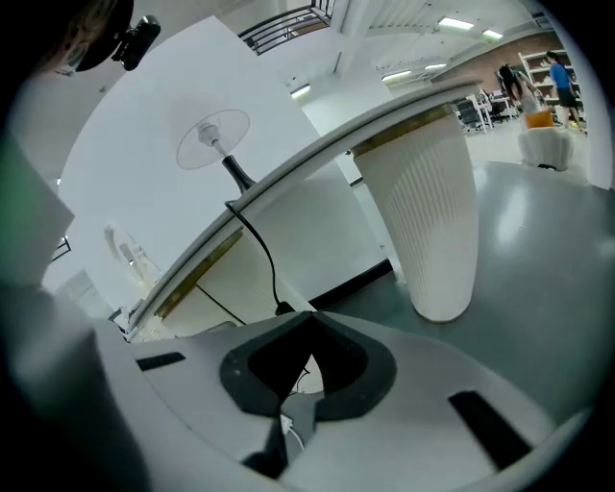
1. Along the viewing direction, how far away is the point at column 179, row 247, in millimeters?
734
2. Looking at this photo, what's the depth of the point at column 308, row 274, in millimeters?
848
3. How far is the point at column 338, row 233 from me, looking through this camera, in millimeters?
746
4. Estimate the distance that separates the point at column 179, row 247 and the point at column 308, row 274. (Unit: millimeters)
846
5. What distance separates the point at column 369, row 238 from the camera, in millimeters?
764
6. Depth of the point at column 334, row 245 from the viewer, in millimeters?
772
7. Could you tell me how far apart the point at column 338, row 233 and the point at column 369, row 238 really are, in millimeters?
179
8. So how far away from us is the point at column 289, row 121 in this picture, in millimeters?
517
